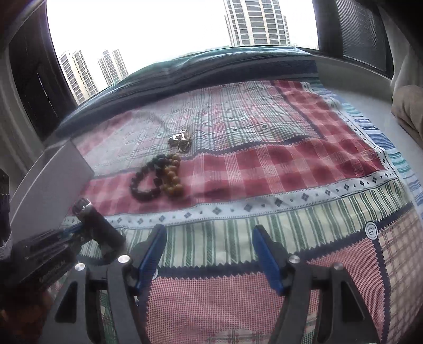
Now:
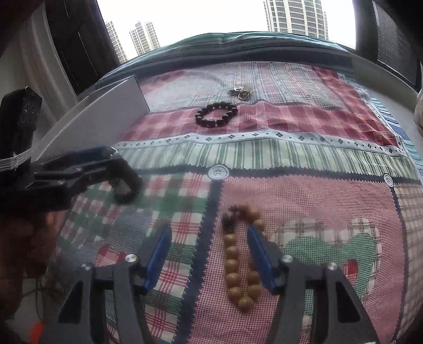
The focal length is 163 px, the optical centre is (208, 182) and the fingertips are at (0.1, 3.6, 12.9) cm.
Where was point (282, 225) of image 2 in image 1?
[212, 335]
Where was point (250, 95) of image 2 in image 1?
[191, 144]
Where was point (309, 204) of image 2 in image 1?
[246, 314]
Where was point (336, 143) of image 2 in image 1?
[298, 201]
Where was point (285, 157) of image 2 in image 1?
[221, 249]
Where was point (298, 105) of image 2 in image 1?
[250, 148]
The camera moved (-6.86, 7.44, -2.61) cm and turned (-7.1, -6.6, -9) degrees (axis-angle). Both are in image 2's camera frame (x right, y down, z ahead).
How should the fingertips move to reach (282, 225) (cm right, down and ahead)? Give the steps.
Match in image 1: (212, 335)
Lens distortion: too large to triangulate
Depth by eye ≈ 12.8 cm
Right of the camera ≈ 6.4 cm
Down from the camera ≈ 3.7 cm
From the fingertips = (right, down, depth) - fingertips = (6.4, 3.7, 12.8) - (0.1, 3.6, 12.9) = (6.3, 0.1, -0.1) cm
Between the fingers? no
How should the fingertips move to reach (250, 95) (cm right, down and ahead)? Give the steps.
Match in image 1: (191, 144)
Lens distortion: too large to triangulate
Depth by eye ≈ 28.0 cm
Right of the camera ≈ 8.3 cm
Down from the camera ≈ -17.2 cm
From the fingertips = (right, down, depth) - fingertips = (8.3, -17.2, 28.0) - (0.1, 3.6, 12.9) = (8.2, -20.8, 15.1) cm
Between the fingers? no
